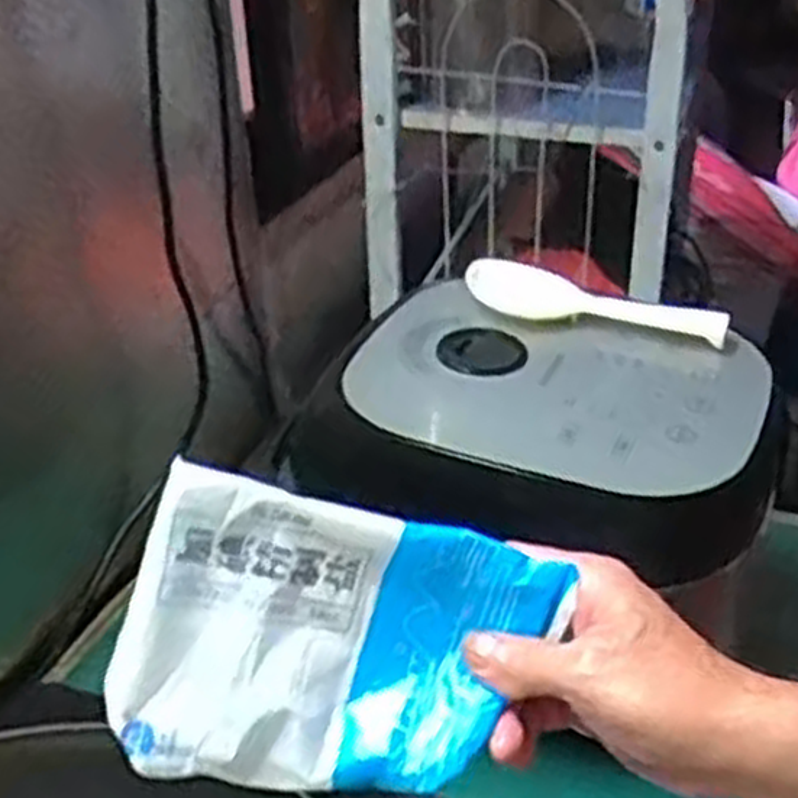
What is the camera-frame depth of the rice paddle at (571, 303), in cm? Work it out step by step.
Edge pixels: (463, 278), (726, 343)
Actual span across the line of sight: about 20.0 cm
Apparent span = sqrt((726 - 463)^2 + (343 - 278)^2) = 271 px
Focal length: about 1140 px
Distance = focal length * actual span / apparent span = 1140 * 20.0 / 271 = 84.1 cm
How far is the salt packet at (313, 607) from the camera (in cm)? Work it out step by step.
Edge pixels: (148, 533), (563, 635)
Actual span across the line of sight: about 16.7 cm
Apparent span = sqrt((563 - 148)^2 + (635 - 533)^2) = 427 px
Distance = focal length * actual span / apparent span = 1140 * 16.7 / 427 = 44.6 cm
